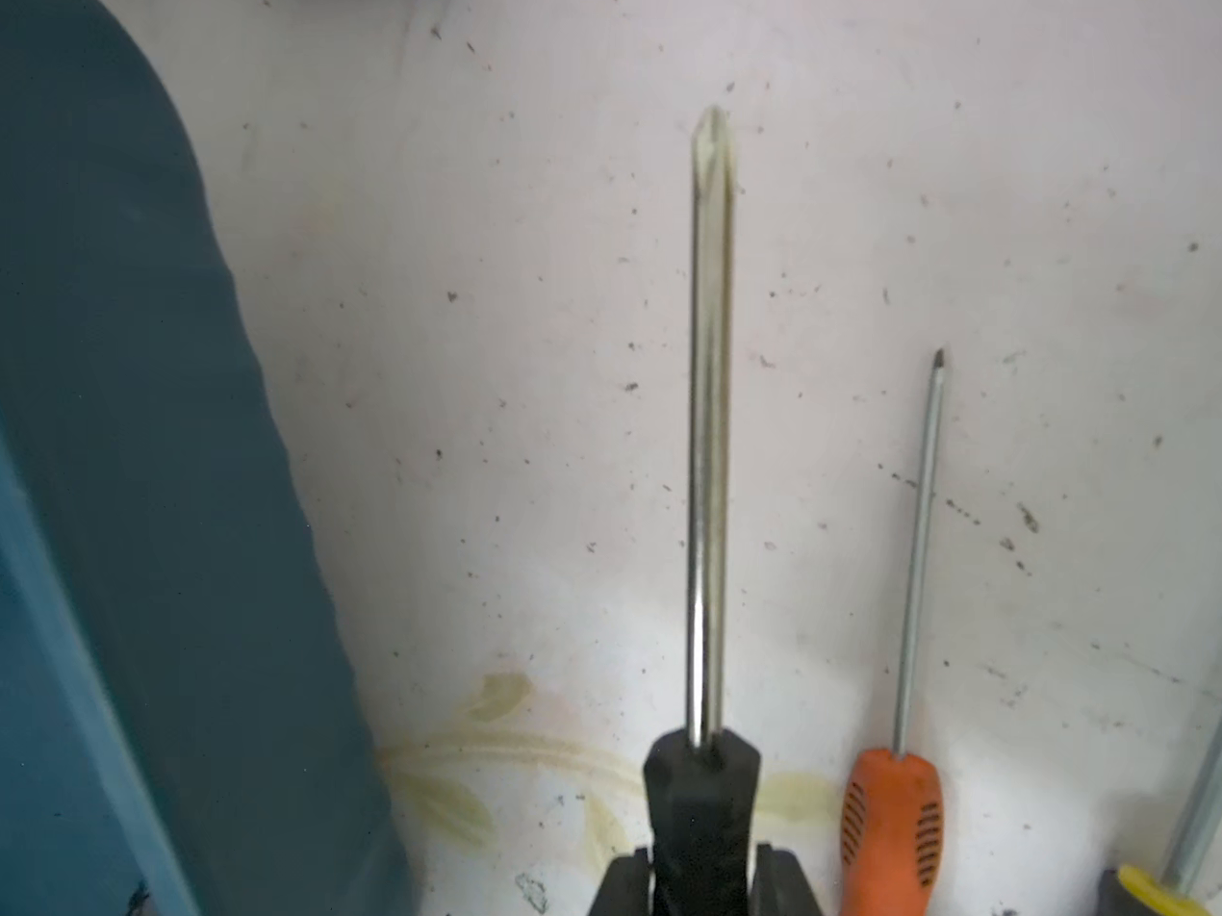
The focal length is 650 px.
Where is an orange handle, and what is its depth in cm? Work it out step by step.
Position in the image: (891, 834)
Endpoints: (842, 908), (926, 911)
Size in pixels = sqrt((926 - 842)^2 + (911 - 908)^2) = 84 px
Actual size: about 1.5 cm
Distance = focal length * actual size / size in pixels = 650 * 1.5 / 84 = 11.6 cm
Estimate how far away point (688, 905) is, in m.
0.079
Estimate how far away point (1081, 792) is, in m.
0.123
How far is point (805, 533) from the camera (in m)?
0.136
